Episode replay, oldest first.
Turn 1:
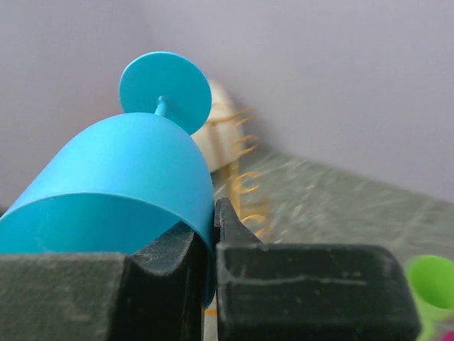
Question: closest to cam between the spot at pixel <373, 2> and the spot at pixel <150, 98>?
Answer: The spot at pixel <150, 98>.

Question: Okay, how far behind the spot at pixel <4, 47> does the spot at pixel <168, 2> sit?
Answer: Around 0.140 metres.

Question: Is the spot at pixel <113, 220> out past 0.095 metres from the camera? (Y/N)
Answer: Y.

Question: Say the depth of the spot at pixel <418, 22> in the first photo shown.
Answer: Around 0.480 metres.

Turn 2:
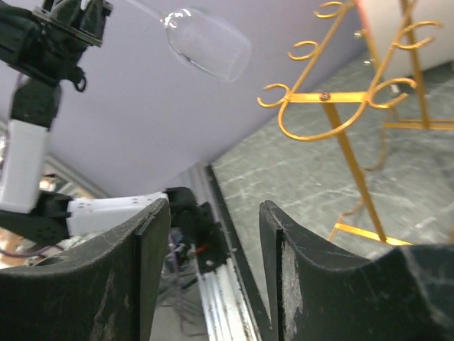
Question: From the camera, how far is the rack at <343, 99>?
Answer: Around 0.260 metres.

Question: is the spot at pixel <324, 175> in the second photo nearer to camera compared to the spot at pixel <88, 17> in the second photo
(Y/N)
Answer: N.

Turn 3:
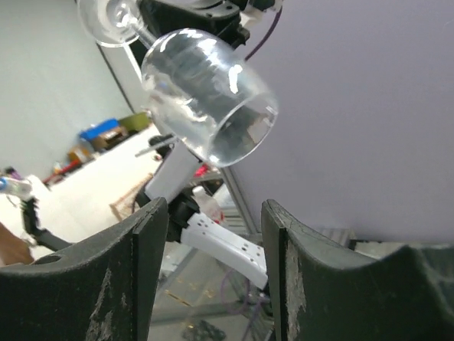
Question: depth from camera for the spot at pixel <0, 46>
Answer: Around 2.740 metres.

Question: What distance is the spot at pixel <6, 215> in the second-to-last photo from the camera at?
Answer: Around 0.498 metres.

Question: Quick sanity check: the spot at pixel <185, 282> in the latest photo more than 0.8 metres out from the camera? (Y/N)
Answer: Y.

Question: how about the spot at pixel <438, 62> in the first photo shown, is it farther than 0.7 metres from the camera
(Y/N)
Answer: N.

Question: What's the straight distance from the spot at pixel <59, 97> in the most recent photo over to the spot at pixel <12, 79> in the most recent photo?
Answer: Around 0.415 metres.

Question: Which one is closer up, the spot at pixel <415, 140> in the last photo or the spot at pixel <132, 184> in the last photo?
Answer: The spot at pixel <415, 140> in the last photo.

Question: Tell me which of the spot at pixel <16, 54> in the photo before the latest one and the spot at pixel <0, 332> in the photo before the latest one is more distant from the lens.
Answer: The spot at pixel <16, 54> in the photo before the latest one.

